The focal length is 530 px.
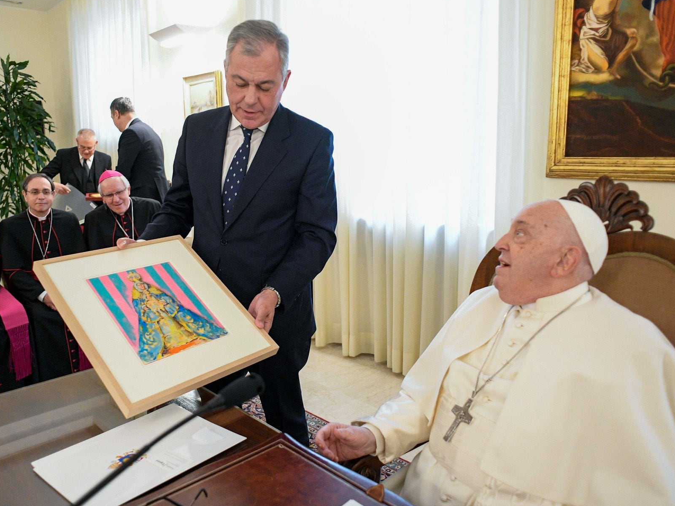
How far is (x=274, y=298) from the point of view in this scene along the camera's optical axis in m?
1.65

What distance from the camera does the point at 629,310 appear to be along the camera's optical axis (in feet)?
4.37

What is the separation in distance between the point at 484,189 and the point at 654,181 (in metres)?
0.88

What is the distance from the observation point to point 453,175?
343 cm

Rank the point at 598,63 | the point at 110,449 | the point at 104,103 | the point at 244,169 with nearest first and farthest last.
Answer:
1. the point at 110,449
2. the point at 244,169
3. the point at 598,63
4. the point at 104,103

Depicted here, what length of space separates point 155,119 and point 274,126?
4893 mm

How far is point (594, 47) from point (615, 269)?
5.63ft

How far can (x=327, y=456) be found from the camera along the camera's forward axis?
1.35 meters

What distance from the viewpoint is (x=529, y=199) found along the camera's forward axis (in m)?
3.04

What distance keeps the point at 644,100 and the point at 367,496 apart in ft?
7.93

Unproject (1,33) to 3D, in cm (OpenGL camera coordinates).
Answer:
(-531, 346, -811)

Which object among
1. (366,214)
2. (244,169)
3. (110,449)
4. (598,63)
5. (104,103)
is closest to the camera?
(110,449)

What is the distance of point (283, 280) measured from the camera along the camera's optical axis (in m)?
1.71

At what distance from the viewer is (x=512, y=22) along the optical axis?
2.94 m

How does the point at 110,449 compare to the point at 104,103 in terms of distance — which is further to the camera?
the point at 104,103

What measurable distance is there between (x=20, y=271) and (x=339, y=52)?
2.71 metres

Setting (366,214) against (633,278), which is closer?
(633,278)

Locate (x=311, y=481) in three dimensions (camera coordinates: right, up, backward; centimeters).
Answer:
(-5, -46, -107)

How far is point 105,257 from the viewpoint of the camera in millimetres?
1528

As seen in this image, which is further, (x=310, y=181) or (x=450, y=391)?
(x=310, y=181)

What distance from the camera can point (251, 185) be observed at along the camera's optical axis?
181cm

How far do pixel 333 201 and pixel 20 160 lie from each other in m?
6.69

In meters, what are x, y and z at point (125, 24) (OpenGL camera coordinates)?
(-2.60, 2.80, -6.37)
